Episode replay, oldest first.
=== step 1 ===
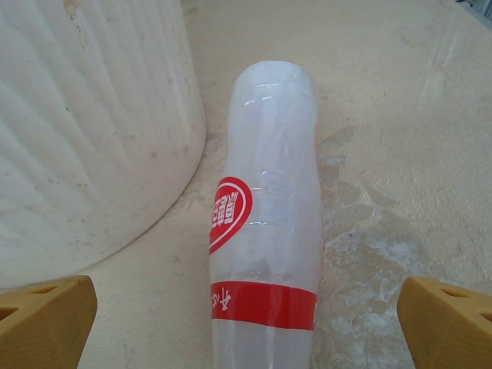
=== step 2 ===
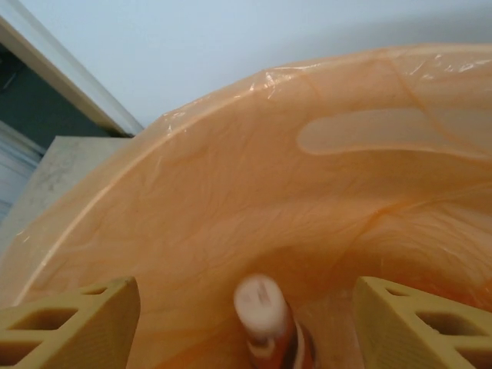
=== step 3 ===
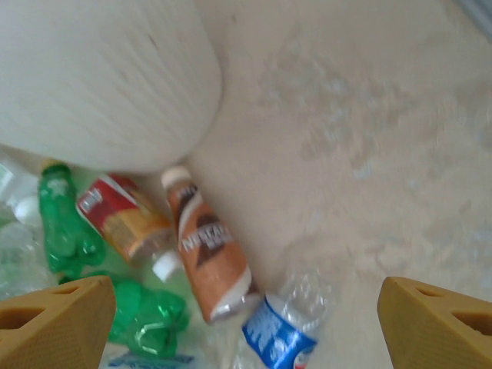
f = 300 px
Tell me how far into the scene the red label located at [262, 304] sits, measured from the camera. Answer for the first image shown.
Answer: around 11.3 centimetres
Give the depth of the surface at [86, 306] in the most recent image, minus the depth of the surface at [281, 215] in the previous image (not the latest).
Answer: -12.2 centimetres
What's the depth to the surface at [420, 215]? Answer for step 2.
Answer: around 18.7 centimetres
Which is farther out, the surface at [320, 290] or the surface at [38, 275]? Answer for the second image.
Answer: the surface at [320, 290]
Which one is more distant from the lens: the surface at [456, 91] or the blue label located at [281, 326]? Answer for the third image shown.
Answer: the surface at [456, 91]
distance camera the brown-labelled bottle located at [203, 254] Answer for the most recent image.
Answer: around 27.2 centimetres
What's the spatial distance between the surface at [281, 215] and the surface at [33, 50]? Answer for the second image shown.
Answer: around 52.8 centimetres
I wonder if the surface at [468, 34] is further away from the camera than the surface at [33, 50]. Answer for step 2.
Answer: no
